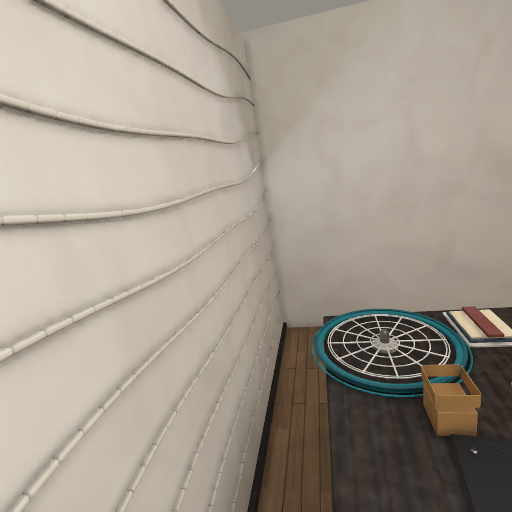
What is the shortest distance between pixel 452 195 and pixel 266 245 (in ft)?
5.09

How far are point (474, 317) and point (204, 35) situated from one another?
71.29 inches

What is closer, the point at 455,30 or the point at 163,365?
the point at 163,365

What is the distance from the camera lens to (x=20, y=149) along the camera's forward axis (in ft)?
1.68

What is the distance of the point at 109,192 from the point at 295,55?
2308mm

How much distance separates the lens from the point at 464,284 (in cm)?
273.4

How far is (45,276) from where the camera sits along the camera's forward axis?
1.758 ft

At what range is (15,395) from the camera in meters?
0.47

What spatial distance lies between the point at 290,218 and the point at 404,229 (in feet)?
3.19

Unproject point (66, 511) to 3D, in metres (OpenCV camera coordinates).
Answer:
(-0.322, 0.434, 0.535)

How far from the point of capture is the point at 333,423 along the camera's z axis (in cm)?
106.8

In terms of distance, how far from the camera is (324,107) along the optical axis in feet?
8.23

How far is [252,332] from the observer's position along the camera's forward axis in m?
1.90

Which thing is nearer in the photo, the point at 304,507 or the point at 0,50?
the point at 0,50

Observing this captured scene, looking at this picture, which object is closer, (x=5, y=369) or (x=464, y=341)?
(x=5, y=369)

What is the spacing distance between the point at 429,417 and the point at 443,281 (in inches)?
81.26

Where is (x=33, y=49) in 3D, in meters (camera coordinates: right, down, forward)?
(-0.391, -0.363, 0.554)

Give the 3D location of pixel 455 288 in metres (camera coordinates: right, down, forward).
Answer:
(1.748, 0.285, 2.758)

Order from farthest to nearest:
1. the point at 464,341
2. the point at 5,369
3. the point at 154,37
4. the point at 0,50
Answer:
the point at 464,341 → the point at 154,37 → the point at 0,50 → the point at 5,369

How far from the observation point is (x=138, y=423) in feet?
2.45

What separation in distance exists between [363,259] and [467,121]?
1.30 meters

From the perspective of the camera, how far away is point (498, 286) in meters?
2.69

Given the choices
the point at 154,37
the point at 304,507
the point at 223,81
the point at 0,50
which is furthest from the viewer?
the point at 223,81
